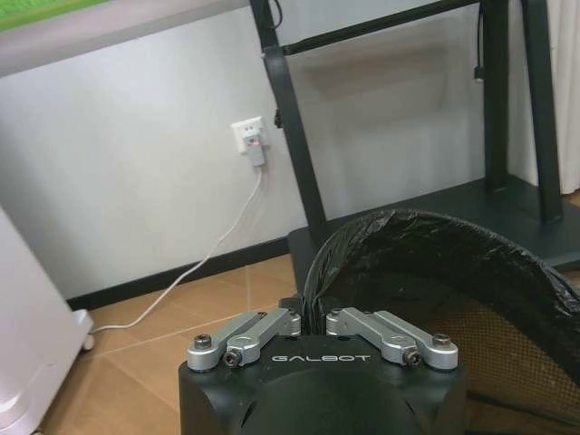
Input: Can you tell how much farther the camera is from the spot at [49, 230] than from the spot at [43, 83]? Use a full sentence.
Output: The distance from the camera to the spot at [49, 230] exceeds that to the spot at [43, 83] by 0.159 m.
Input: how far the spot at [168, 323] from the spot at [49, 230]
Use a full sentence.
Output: The 3D distance between the spot at [168, 323] and the spot at [49, 230] comes to 0.443 m.
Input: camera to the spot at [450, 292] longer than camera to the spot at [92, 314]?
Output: Nope
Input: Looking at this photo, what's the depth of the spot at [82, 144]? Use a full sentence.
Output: The spot at [82, 144] has a depth from the camera of 0.931 m.
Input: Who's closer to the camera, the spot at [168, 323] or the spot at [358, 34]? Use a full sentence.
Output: Between the spot at [168, 323] and the spot at [358, 34], the lens is nearest to the spot at [358, 34].
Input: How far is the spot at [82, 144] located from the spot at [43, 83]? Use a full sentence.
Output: Measured in 3D, the distance from the spot at [82, 144] to the spot at [43, 83] is 0.161 m.
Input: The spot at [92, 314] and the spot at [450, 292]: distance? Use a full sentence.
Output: The distance separating the spot at [92, 314] and the spot at [450, 292] is roughly 1.132 m.
